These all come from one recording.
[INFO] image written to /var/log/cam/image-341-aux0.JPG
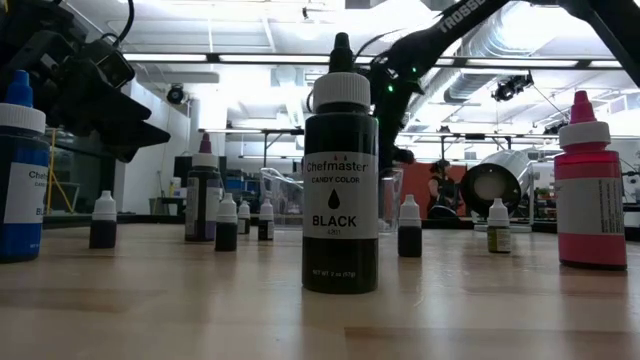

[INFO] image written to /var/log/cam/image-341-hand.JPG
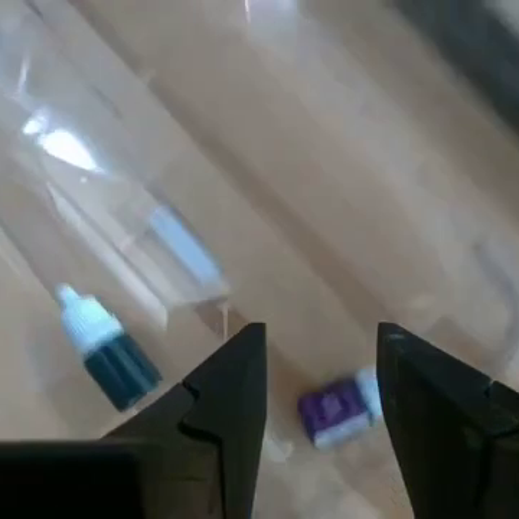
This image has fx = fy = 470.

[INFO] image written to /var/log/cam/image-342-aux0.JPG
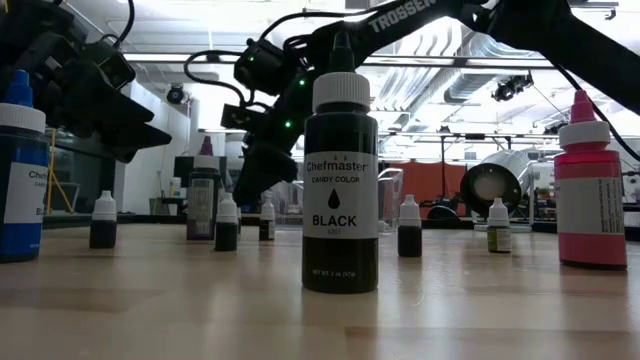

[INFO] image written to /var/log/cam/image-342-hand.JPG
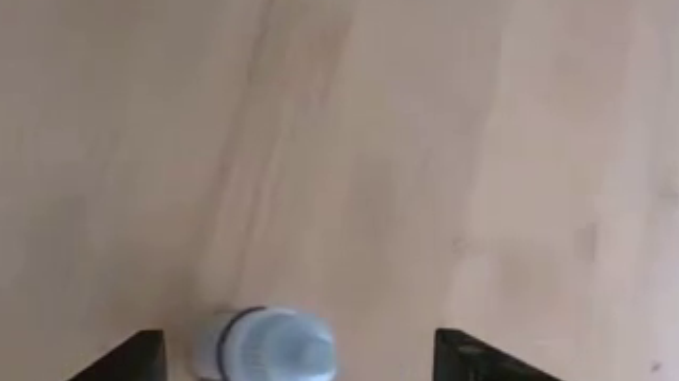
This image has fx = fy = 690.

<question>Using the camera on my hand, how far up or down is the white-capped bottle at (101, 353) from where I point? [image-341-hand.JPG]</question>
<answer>down: 29 mm</answer>
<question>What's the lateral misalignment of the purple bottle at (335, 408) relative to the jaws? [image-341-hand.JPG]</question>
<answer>right: 9 mm</answer>
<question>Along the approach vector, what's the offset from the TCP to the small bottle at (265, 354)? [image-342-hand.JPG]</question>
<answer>approx. 9 mm</answer>
